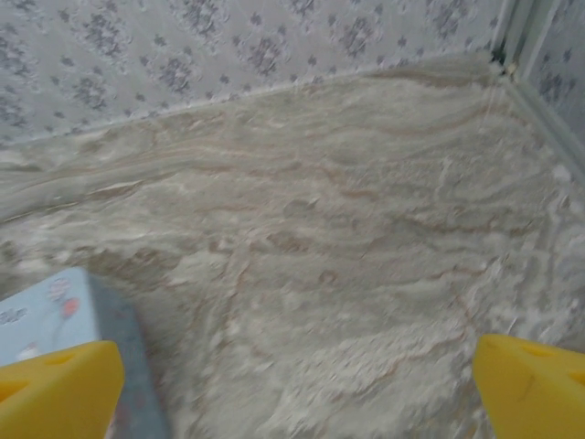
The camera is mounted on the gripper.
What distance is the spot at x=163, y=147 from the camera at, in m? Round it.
About 0.43 m
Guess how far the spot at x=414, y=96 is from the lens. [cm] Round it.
About 41 cm
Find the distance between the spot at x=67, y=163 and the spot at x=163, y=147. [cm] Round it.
About 13 cm
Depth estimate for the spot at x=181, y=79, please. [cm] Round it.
About 45 cm
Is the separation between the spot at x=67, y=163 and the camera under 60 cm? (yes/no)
Yes
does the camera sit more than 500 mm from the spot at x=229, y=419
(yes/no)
No
